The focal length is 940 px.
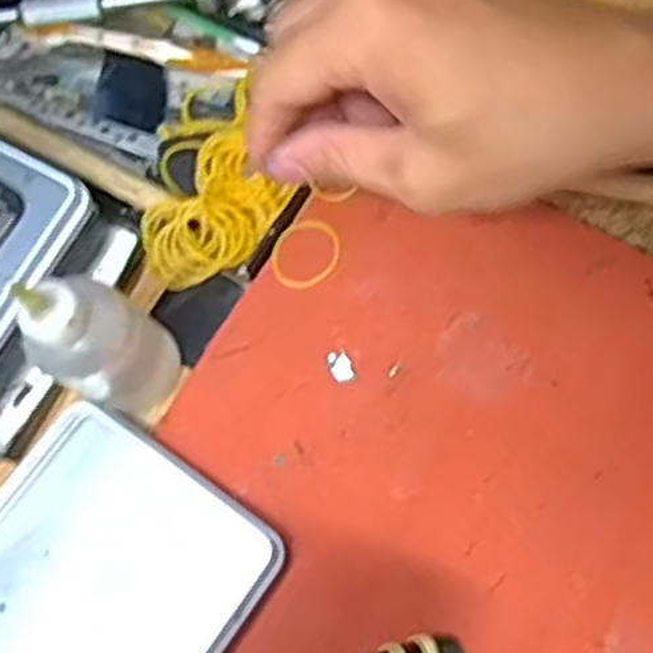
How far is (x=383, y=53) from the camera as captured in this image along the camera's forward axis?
263 millimetres

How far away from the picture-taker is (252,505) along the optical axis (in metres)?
0.354

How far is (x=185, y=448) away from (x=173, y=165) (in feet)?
0.377

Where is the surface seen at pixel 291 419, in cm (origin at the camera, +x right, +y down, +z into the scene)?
(-1.3, 3.5, 36.4)

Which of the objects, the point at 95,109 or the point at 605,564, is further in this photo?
the point at 95,109

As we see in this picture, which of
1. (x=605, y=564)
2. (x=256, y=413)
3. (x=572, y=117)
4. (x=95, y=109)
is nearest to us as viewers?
(x=572, y=117)

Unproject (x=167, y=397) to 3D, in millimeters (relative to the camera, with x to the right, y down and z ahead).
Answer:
(-62, 28, 379)

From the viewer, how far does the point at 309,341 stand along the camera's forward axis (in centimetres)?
37.2

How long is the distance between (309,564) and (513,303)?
0.123 meters

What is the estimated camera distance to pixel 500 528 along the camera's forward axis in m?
0.339

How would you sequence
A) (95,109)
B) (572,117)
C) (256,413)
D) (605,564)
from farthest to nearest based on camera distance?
(95,109) → (256,413) → (605,564) → (572,117)

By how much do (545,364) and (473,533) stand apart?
6.8 cm

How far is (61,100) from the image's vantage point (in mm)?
415

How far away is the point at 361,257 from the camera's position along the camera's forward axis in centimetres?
37.7

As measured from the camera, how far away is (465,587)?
33.5cm

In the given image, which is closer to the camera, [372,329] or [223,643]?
[223,643]

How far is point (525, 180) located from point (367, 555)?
0.151 metres

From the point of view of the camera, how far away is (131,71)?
0.416 meters

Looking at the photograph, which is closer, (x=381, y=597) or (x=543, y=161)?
(x=543, y=161)

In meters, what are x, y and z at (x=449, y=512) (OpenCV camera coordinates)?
(0.045, 0.068, 0.344)

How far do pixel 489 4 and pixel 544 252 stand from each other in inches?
4.89

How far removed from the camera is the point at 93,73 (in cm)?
42.1

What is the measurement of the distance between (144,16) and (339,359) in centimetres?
18.3
